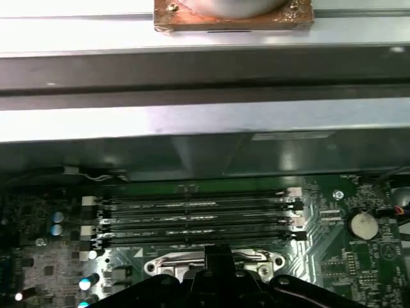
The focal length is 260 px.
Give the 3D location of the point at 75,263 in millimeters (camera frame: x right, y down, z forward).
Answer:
(-94, 78, 185)

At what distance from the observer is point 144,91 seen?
5.4 centimetres

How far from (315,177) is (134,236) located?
0.484 feet

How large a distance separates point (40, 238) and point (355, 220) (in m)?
0.23

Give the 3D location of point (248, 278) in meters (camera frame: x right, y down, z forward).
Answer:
(0.019, 0.053, 0.110)

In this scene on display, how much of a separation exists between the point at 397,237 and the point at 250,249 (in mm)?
115

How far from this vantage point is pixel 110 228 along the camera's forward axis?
188 mm

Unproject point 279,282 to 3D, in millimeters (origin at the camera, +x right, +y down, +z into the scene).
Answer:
(32, 53, 106)

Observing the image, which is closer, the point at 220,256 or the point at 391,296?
the point at 220,256

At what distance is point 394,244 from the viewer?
0.19 m

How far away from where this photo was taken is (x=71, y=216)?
192 mm

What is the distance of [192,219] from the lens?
0.19 meters

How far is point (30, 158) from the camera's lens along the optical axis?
0.12m

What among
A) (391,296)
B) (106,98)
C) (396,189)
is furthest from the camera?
(396,189)

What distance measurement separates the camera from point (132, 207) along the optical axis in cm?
19.3

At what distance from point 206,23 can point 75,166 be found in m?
0.18

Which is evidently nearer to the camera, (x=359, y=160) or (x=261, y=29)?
(x=359, y=160)

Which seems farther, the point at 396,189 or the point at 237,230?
the point at 396,189

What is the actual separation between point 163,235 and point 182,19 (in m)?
0.20

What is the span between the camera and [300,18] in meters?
0.24

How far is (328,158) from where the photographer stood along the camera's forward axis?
0.477 ft

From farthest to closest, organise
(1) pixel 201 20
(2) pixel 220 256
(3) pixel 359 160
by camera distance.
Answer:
(1) pixel 201 20, (3) pixel 359 160, (2) pixel 220 256

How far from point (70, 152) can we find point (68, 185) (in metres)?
0.09
